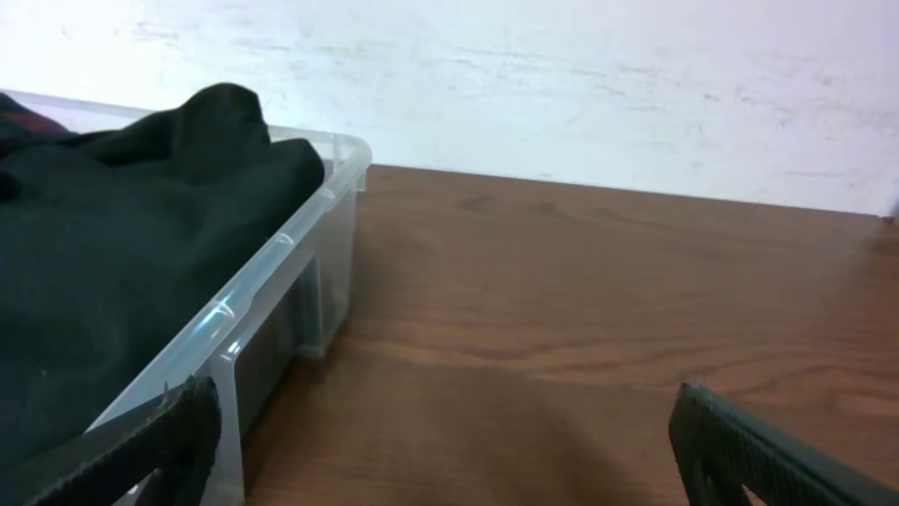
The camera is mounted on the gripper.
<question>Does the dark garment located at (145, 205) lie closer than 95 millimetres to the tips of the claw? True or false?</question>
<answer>false</answer>
